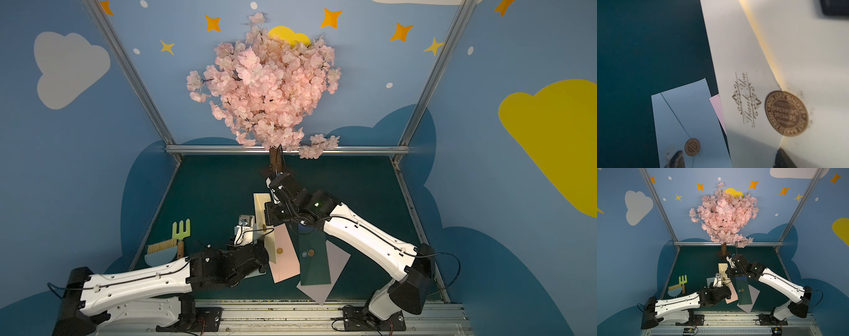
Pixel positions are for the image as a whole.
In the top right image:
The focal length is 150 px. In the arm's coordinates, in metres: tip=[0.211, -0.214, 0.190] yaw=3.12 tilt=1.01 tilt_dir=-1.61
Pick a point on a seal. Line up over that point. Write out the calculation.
Seal: at (786, 113)
Spot straight below the gripper: (724, 160)
Gap right in the picture ≈ 0.029 m
Gap up in the picture ≈ 0.016 m
Picture right, in the arm's axes = (cos(yaw), sin(yaw)) = (cos(3.12), sin(3.12)) = (-1.000, 0.022)
Picture up, in the arm's axes = (-sin(yaw), cos(yaw)) = (-0.022, -1.000)
Move = gap right · picture right + gap up · picture up = 0.029 · (-1.000, 0.022) + 0.016 · (-0.022, -1.000) = (-0.029, -0.015) m
Goal = tip + move = (0.211, -0.214) + (-0.029, -0.015) = (0.182, -0.229) m
Distance to move = √((-0.029)² + (-0.015)²) = 0.033 m
Lined up before the move (within 0.02 m)? 0.033 ≥ 0.02, so no
